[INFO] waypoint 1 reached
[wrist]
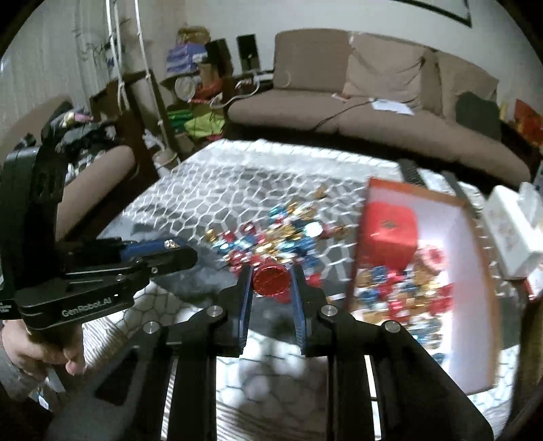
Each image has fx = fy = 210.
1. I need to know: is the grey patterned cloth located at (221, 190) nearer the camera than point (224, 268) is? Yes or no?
no
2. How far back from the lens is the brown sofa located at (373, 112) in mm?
779 millimeters
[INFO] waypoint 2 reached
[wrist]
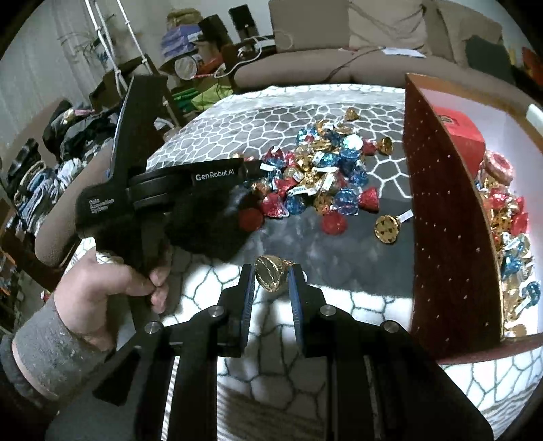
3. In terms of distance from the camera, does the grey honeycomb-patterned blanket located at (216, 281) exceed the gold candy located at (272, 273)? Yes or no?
yes
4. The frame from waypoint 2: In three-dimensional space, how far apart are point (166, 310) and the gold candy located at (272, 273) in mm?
114 millimeters
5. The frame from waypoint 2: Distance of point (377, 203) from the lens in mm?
159 millimeters
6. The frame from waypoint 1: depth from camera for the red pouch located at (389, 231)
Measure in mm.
219 millimeters
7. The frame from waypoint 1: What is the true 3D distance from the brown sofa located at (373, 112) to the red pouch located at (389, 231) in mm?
819 millimeters
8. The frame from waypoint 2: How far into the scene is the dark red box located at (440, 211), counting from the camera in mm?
88 millimeters
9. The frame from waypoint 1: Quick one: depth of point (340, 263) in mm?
272 millimeters
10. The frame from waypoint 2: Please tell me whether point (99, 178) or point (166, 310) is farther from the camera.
point (99, 178)
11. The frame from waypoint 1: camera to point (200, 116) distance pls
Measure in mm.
1251 millimeters
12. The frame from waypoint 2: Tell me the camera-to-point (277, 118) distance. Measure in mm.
342 millimeters
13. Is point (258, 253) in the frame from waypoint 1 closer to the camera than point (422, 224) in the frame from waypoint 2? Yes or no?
no
